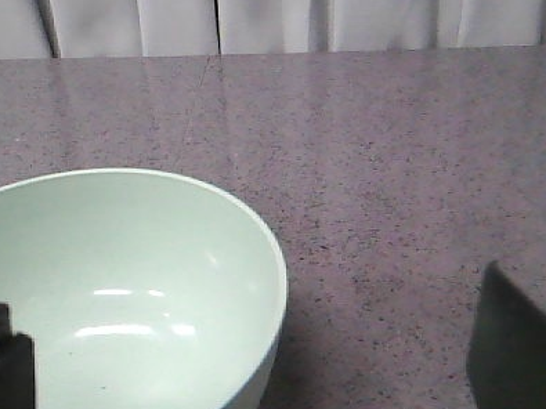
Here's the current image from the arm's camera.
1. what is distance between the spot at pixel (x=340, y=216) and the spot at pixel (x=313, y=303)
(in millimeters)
~97 millimeters
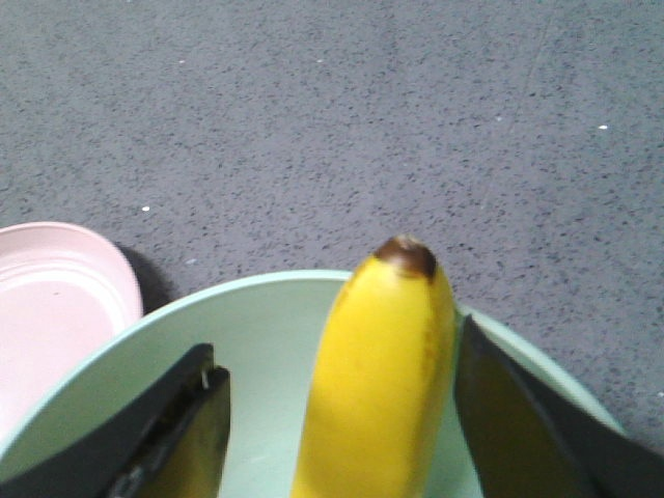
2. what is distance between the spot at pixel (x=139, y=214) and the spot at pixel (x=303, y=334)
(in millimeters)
~202 millimeters
